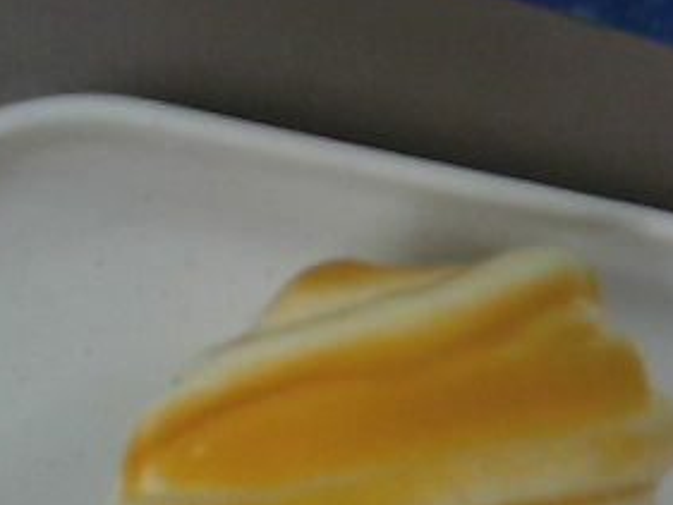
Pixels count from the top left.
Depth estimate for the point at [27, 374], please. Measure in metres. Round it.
0.15 metres

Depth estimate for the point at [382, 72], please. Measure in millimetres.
150 millimetres

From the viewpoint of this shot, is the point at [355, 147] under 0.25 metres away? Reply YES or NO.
YES

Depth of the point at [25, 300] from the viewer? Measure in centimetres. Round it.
15 centimetres

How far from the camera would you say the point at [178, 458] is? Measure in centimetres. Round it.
12 centimetres

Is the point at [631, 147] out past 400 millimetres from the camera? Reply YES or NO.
NO

